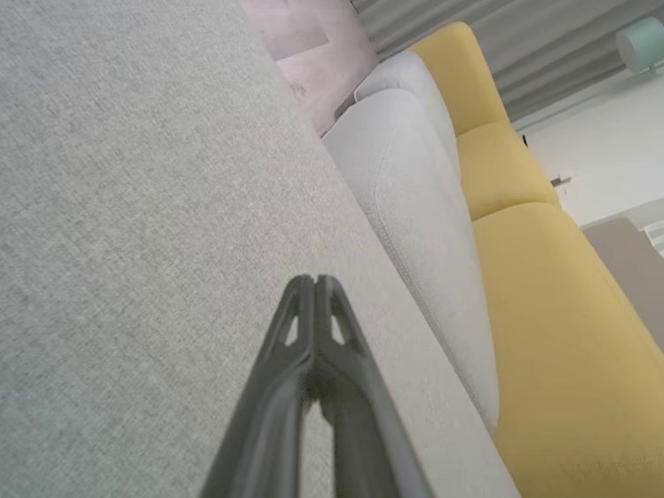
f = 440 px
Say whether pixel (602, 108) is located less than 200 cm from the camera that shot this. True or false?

False.

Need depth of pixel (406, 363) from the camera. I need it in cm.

About 34.3 cm.

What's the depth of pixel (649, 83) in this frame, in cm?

278.6 cm or so.

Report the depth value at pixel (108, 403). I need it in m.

It's about 0.131 m away.

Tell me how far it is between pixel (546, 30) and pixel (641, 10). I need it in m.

Roughly 0.625 m.

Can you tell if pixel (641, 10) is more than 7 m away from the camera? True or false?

False.

